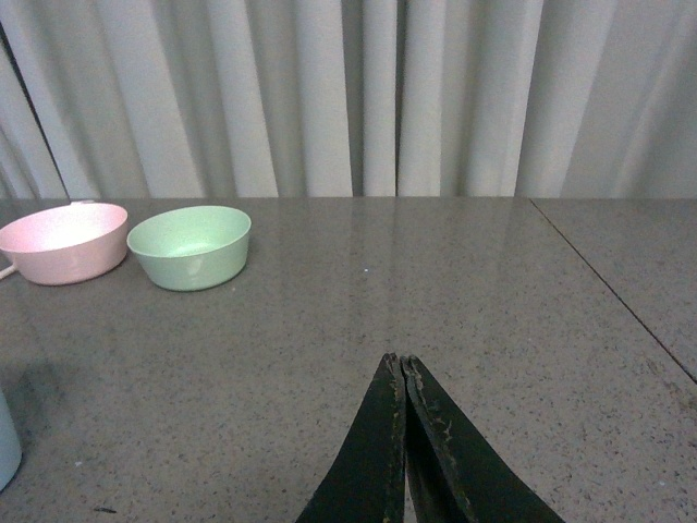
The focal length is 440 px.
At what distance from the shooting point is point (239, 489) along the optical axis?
24.6 cm

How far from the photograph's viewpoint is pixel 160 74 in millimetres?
565

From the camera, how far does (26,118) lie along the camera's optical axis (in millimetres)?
596

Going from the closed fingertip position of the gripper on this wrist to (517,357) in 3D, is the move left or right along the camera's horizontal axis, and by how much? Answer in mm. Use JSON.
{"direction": "right", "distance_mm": 125}

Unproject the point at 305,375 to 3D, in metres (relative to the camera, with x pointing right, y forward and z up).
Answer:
(-0.033, 0.324, -0.081)

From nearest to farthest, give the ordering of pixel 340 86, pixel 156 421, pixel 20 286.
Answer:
pixel 156 421 < pixel 20 286 < pixel 340 86

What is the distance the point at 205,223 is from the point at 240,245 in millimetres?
98

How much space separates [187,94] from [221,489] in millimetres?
537

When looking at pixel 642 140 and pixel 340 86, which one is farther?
pixel 642 140

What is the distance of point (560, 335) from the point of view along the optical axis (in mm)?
363

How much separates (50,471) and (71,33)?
0.552 meters

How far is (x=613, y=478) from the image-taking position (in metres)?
0.249

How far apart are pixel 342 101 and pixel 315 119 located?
0.044 metres

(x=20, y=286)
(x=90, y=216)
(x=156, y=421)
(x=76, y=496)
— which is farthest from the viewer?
(x=90, y=216)

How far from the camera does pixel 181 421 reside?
0.947 ft

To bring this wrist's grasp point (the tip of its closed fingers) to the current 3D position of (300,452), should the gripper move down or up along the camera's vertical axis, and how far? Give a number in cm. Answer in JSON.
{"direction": "down", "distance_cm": 9.2}

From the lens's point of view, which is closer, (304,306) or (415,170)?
(304,306)

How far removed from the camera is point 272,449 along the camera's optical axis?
0.268 m

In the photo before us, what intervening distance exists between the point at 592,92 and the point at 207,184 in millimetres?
570

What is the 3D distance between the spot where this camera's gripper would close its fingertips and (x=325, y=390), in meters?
0.222

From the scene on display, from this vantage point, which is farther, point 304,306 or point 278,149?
point 278,149

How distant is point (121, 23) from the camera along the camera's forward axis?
53.2cm

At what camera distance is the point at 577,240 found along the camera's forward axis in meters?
0.518

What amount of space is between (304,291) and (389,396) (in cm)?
34.7

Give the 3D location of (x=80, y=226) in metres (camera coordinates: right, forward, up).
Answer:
(-0.313, 0.501, 0.047)

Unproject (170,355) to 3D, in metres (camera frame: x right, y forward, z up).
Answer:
(-0.142, 0.344, -0.071)

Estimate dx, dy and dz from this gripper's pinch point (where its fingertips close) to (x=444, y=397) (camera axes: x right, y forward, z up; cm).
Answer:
(1.0, -1.9, -0.2)
